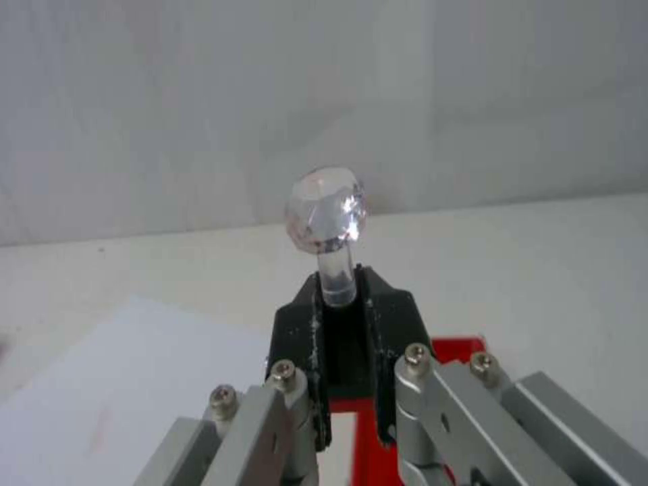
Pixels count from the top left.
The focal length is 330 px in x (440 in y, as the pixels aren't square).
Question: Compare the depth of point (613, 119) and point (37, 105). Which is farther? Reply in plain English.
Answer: Point (37, 105), it's more distant.

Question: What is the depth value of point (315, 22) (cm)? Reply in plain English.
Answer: Point (315, 22) sits about 33.9 centimetres away.

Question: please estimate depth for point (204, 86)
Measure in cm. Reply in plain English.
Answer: Looks like 38.1 centimetres.

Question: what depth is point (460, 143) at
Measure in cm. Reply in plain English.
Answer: 36.3 centimetres or so.

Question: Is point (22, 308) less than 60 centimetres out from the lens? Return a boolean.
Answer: true

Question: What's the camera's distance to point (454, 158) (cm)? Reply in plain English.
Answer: It's 37.0 centimetres away.

